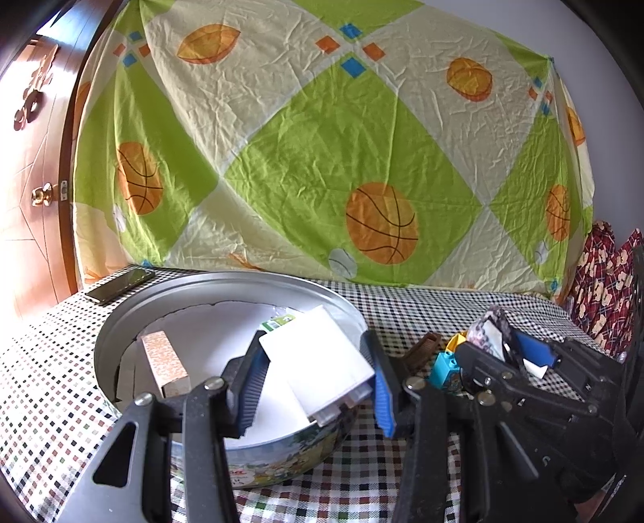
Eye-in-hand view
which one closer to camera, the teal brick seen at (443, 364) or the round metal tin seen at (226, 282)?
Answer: The teal brick.
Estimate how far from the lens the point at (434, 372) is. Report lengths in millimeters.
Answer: 234 millimeters.
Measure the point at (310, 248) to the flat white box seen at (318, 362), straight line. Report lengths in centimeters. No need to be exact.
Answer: 40 centimeters.
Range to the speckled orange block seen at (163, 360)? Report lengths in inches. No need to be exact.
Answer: 7 inches.
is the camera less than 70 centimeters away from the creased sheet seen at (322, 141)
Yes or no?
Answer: Yes.
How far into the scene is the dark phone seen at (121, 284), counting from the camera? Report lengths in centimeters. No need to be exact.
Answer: 37 centimeters.
